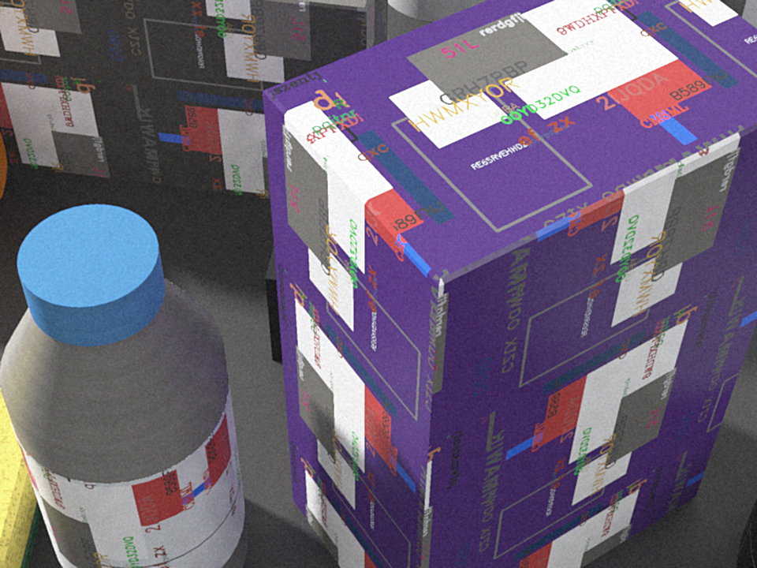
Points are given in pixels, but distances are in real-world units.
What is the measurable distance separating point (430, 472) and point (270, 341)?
15.3 centimetres

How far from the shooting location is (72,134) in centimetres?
45.8

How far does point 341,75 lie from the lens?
27.0cm

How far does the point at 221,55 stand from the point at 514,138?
0.185 m

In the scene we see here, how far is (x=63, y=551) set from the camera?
13.36 inches

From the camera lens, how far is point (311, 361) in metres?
0.314

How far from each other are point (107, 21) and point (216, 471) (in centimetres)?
16.7

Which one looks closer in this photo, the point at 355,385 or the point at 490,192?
the point at 490,192

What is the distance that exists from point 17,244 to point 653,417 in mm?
233

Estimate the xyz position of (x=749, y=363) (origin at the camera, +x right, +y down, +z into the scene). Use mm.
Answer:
(118, 25, 419)

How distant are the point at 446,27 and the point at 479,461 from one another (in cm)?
9.4

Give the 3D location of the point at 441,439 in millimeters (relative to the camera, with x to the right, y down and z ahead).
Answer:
(13, 32, 272)

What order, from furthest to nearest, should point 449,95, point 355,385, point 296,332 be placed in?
point 296,332 → point 355,385 → point 449,95

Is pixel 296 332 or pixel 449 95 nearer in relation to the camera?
pixel 449 95

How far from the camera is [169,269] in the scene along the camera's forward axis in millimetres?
444

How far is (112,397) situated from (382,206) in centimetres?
8.4

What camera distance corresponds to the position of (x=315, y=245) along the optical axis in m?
0.279

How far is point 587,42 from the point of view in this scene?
10.93 inches

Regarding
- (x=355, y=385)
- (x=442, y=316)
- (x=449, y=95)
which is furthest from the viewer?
(x=355, y=385)

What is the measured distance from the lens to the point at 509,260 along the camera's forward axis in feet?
0.790

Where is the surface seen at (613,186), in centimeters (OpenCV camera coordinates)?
(4.5, -1.8, 24.9)

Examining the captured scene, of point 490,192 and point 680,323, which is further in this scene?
point 680,323

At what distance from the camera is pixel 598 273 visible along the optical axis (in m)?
0.263
